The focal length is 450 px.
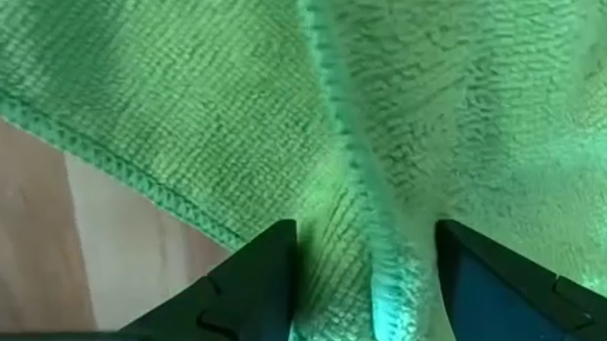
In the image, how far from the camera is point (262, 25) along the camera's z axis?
0.10 m

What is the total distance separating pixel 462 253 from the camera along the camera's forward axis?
8.7 centimetres

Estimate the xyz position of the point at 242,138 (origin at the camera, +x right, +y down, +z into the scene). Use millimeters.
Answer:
(-14, -7, 105)

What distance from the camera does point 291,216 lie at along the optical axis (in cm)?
10.8

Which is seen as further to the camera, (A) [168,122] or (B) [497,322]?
(A) [168,122]

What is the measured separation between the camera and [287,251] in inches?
3.53

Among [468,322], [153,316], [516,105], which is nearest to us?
[153,316]

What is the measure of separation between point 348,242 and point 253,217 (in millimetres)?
25

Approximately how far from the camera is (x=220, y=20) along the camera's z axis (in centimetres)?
9.9

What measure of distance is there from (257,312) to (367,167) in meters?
0.04

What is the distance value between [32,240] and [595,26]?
0.490ft

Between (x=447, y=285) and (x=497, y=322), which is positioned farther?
(x=447, y=285)

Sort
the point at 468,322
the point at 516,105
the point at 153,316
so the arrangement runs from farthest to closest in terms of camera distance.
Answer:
the point at 516,105, the point at 468,322, the point at 153,316

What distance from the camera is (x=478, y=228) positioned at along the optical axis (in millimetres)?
114

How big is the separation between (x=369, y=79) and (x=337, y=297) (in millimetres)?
49

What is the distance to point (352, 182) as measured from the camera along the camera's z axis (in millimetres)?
97

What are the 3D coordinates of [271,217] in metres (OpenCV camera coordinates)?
(-0.008, 0.011, 0.109)

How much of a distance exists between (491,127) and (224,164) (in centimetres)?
6.6

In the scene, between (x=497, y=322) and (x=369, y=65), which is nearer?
(x=497, y=322)

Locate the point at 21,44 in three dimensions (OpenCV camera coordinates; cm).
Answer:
(-5.8, -2.6, 9.5)

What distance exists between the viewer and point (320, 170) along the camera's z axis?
0.10 meters

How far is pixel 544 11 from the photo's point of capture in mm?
103

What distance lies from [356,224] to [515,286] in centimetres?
3.6
